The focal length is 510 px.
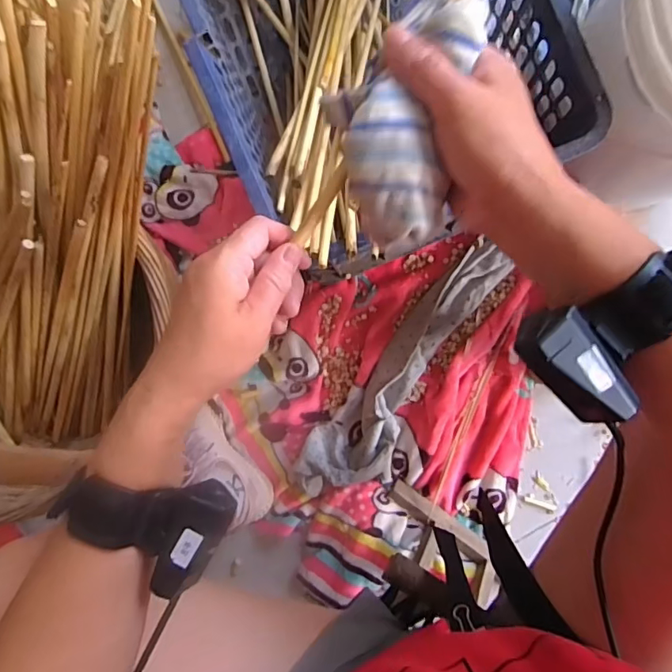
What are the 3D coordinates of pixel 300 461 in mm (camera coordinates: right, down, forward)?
(-52, 185, 751)

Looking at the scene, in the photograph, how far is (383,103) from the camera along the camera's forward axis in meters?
0.274

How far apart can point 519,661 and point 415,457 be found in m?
0.449

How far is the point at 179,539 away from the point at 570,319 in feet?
0.827

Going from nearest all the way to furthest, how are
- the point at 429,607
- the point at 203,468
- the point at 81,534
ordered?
the point at 81,534
the point at 429,607
the point at 203,468

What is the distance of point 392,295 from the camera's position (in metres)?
0.766

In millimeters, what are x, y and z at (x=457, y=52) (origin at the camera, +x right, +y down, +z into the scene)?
(64, -150, 270)

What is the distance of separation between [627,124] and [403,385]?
1.445ft

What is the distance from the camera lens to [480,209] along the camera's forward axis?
285mm

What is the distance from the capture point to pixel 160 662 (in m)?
0.414

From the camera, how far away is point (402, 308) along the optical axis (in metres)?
0.766

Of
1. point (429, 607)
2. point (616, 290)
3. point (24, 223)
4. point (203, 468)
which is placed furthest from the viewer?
point (203, 468)

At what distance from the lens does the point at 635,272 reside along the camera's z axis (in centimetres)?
25.6

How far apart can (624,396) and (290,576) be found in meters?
0.683

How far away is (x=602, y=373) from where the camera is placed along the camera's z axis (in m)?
0.262

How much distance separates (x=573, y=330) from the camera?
0.842 feet

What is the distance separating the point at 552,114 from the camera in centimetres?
54.8

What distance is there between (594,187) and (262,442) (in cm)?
61.9

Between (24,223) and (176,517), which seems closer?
(176,517)

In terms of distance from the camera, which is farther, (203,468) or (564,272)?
(203,468)

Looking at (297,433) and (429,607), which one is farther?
(297,433)

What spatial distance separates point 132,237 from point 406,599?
48.4cm

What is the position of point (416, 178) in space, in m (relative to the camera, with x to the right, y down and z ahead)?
(0.044, -0.086, 0.277)
